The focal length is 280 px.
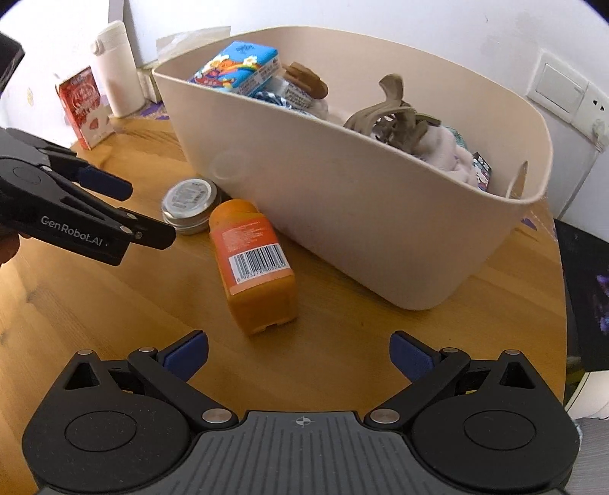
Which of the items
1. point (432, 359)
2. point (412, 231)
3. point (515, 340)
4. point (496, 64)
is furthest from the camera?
point (496, 64)

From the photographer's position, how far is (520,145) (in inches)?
6.71

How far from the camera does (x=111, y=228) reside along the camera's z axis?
10.8cm

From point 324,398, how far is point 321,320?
5.1cm

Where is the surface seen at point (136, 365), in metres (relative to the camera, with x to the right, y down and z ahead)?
(-0.051, 0.030, 0.074)

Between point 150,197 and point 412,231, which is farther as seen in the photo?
point 150,197

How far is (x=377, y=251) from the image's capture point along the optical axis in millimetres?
148

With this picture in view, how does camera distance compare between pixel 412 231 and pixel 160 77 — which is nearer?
pixel 412 231

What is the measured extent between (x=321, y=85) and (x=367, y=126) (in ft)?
0.422

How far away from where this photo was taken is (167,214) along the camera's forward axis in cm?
21.3

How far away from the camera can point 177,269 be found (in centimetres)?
20.6

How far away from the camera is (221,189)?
234mm

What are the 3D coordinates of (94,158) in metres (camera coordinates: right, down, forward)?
(-0.301, -0.157, 0.311)

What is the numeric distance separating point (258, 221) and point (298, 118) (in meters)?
0.069

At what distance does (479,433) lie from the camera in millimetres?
45

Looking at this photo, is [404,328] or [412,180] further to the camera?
[404,328]

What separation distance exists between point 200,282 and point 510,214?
7.63 inches

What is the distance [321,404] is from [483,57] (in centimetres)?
46.4

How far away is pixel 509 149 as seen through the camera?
0.189m

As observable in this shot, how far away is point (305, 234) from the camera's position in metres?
0.186

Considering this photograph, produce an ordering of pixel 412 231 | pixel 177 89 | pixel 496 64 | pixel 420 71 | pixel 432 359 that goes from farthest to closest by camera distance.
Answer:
pixel 496 64, pixel 420 71, pixel 177 89, pixel 412 231, pixel 432 359

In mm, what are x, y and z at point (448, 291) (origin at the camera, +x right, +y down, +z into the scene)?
(89, 15, 157)
